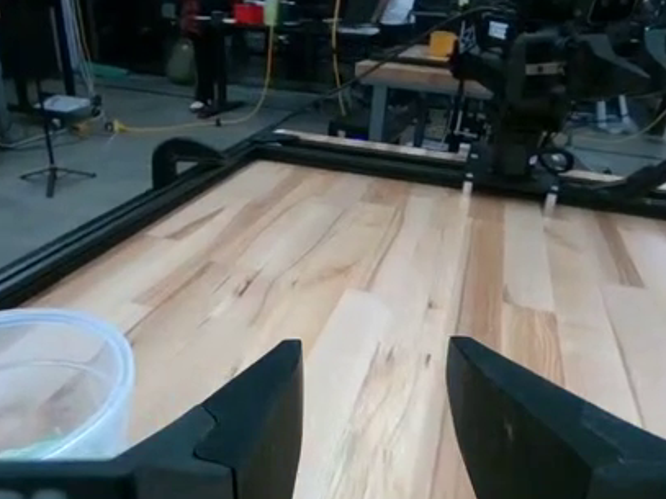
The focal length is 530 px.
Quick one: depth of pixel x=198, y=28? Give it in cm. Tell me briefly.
Along the camera's viewing axis, pixel x=198, y=28 is 452.3 cm out.
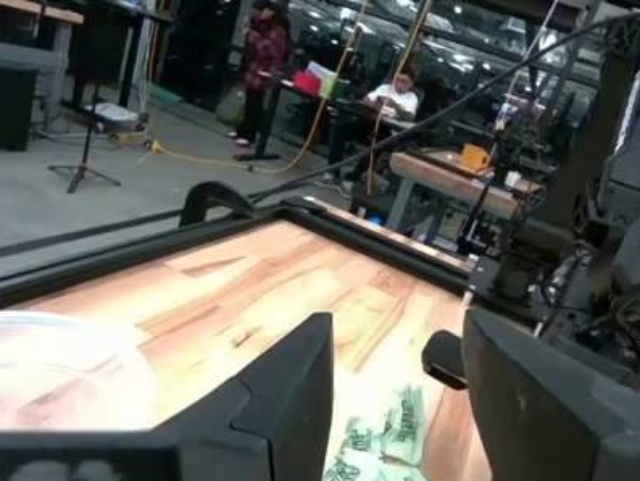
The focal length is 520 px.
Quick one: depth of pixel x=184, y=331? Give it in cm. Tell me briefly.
Along the camera's viewing axis, pixel x=184, y=331 is 45.2 cm out.
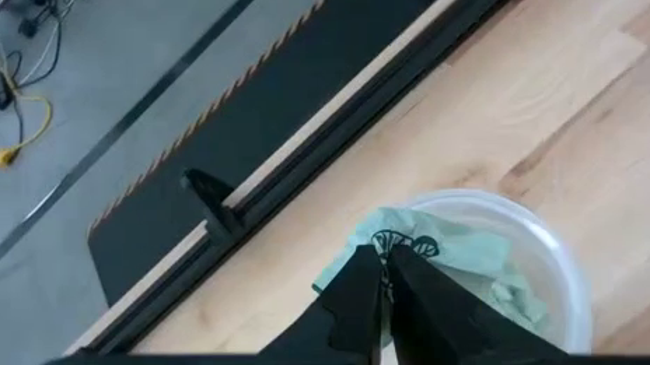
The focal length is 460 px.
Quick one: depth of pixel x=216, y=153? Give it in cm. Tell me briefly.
Along the camera's viewing axis, pixel x=216, y=153 is 155.1 cm out.
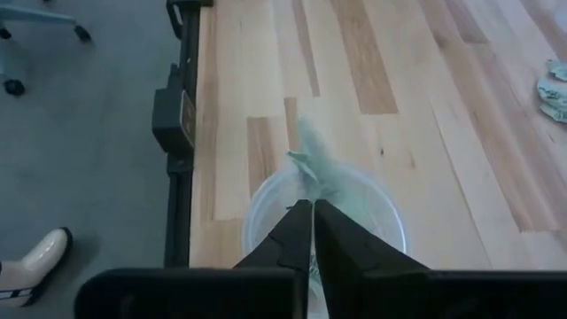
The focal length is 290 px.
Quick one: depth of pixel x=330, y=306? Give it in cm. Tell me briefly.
Along the camera's viewing axis, pixel x=330, y=306 is 8.1 cm out.
